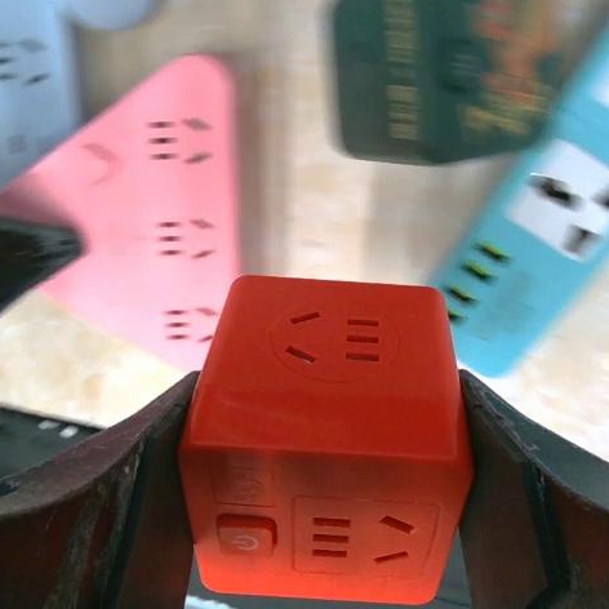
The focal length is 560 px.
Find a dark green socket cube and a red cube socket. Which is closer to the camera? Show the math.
Dark green socket cube: pixel (447, 53), depth ≈ 15.8 cm
Red cube socket: pixel (324, 453), depth ≈ 10.6 cm
Comparison: 10.6 < 15.8
Answer: red cube socket
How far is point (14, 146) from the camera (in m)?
0.253
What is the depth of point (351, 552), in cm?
12.0
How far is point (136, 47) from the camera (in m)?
0.257
